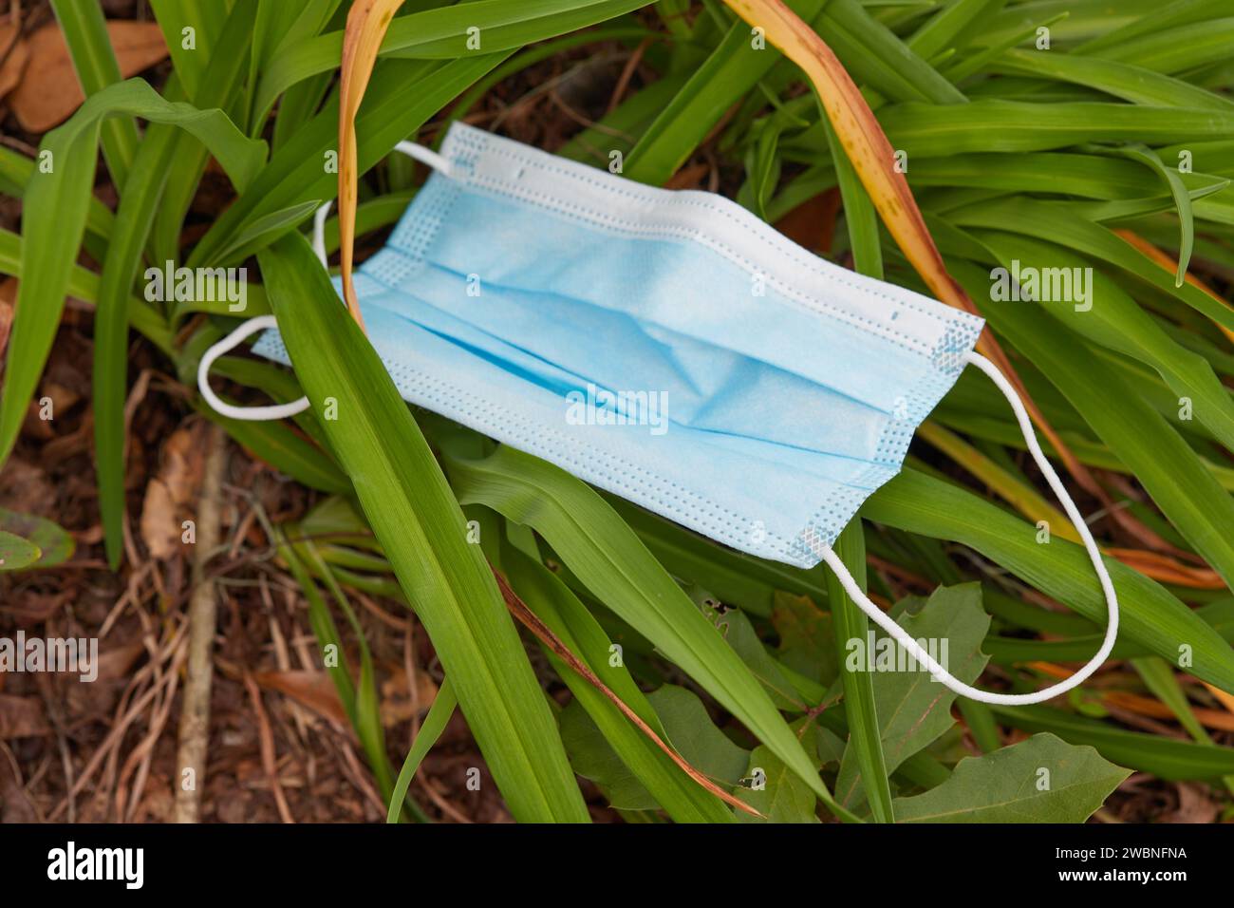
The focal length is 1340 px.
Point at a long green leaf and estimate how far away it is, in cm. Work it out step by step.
Position in the image: (420, 535)
Edges: (278, 243), (559, 817)
Span in pixels = √((559 − 278)² + (817 − 243)²) = 639 px
Real span ≈ 16.7 cm
Depth = focal length × real span / span in pixels = 1340 × 16.7 / 639 = 35.0 cm
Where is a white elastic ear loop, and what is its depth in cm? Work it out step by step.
Position in the image: (1087, 545)
Edges: (974, 698), (1011, 385)
Span in pixels = √((1011 − 974)² + (698 − 385)²) = 315 px
Real span ≈ 8.7 cm
Depth = focal length × real span / span in pixels = 1340 × 8.7 / 315 = 37.0 cm
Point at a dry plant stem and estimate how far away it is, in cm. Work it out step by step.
Position in the image: (200, 636)
Edges: (185, 822), (215, 425)
Span in pixels = √((215 − 185)² + (822 − 425)²) = 398 px
Real span ≈ 13.5 cm
Depth = focal length × real span / span in pixels = 1340 × 13.5 / 398 = 45.5 cm
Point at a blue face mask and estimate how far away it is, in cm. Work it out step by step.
Position in the image: (662, 352)
Edges: (322, 217), (1093, 543)
Span in pixels = √((1093 − 322)² + (543 − 217)²) = 837 px
Real span ≈ 24.8 cm
Depth = focal length × real span / span in pixels = 1340 × 24.8 / 837 = 39.7 cm
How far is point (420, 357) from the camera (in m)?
0.402
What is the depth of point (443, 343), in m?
0.406
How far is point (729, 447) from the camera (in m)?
0.382
